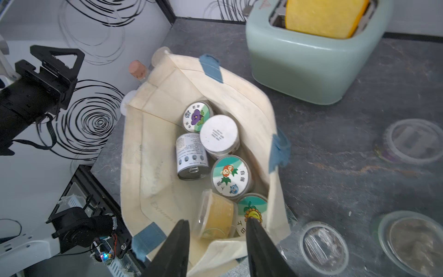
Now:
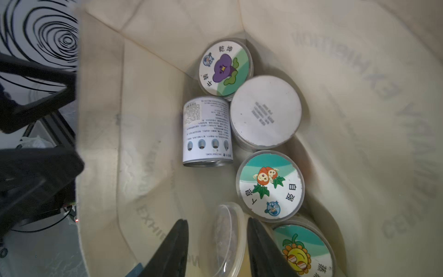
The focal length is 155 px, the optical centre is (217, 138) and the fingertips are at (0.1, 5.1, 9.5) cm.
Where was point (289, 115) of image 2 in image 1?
[231, 132]
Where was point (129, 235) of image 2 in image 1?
[147, 214]
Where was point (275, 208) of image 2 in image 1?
[235, 188]
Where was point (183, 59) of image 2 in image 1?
[173, 116]
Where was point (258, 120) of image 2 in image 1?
[215, 138]
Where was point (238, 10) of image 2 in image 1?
[196, 89]
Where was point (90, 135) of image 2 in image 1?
[128, 156]
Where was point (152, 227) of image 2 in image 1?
[160, 211]
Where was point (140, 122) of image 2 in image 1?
[151, 149]
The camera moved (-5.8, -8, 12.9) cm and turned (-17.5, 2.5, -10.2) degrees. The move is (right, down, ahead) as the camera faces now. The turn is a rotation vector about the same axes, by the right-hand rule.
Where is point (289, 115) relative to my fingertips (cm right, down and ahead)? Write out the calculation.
Match in image 1: (231, 132)
Lens distortion: small
Corrected for the turn = (231, 132) rotated by (17.5, -2.5, 10.2) degrees = (230, 85)
Disparity in x = 230 - 289 = -59 px
Pixels from centre = 230 - 217 = 13 px
Depth = (focal length * move right - pixels from centre * move ahead) / disparity = (155 * (-5.8) - 13 * 12.9) / (-59) = (-899 - 167.7) / (-59) = -1066.7 / (-59) = 18.1 cm
Right of the camera: about 8.5 cm
Down from the camera: about -2.4 cm
From the fingertips = (right, down, depth) - fingertips = (8.5, -2.4, 18.1) - (0.1, 5.1, 9.5) = (8.4, -7.5, 8.6) cm
Between the fingers? no
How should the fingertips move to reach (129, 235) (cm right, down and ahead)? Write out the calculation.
Match in image 1: (147, 214)
Lens distortion: small
Corrected for the turn = (147, 214) rotated by (17.5, -2.5, 10.2) degrees = (137, 150)
Disparity in y = 150 - 235 = -85 px
Pixels from centre = 150 - 138 = 12 px
Depth = (focal length * move down - pixels from centre * move ahead) / disparity = (155 * (-8) - 12 * 12.9) / (-85) = (-1240 - 154.8) / (-85) = -1394.8 / (-85) = 16.4 cm
Right of the camera: about -9.3 cm
Down from the camera: about 9.6 cm
From the fingertips = (right, down, depth) - fingertips = (-9.3, 9.6, 16.4) - (0.1, 5.1, 9.5) = (-9.4, 4.5, 6.9) cm
Between the fingers? no
